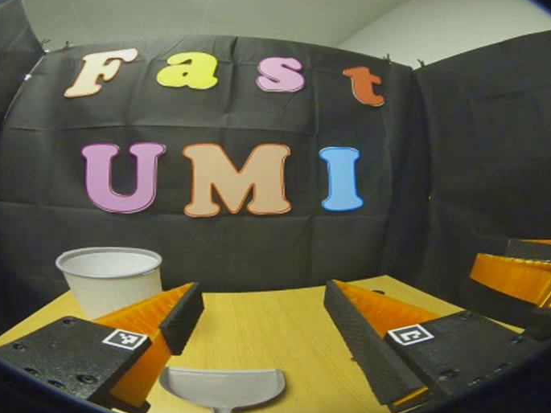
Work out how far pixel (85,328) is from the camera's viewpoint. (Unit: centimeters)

Approximately 6.4 centimeters.

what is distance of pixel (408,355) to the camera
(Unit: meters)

Roughly 0.059 meters from the viewpoint.

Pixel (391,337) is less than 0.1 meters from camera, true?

yes

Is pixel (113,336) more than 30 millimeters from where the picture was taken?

yes

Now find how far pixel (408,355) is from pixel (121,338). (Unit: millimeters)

About 93 millimeters, straight-line.

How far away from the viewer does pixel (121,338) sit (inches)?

That's 2.6 inches.

